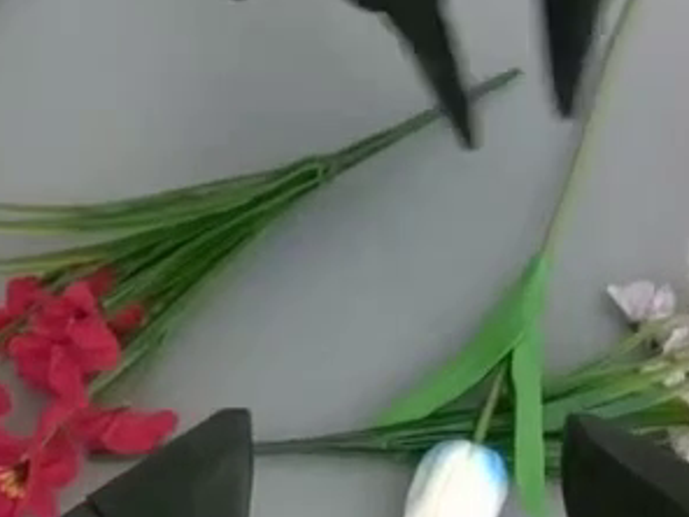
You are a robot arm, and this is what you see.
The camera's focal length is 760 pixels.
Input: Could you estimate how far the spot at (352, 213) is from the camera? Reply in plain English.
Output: Around 0.322 metres.
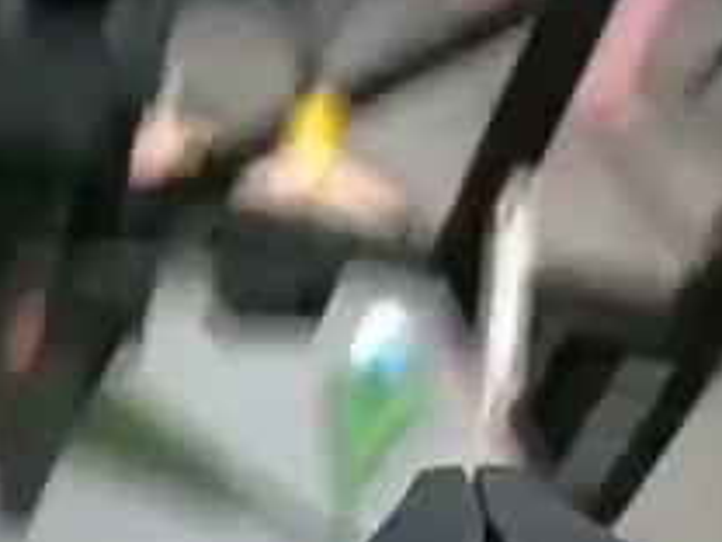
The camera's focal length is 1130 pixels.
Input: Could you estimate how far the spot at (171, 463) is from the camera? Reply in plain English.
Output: Around 0.541 metres.
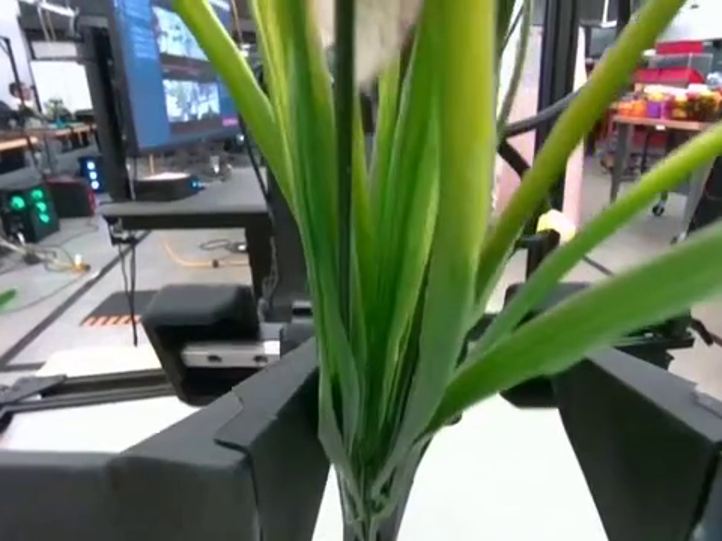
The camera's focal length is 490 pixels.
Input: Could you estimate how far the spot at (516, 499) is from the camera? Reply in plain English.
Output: Around 0.482 metres.
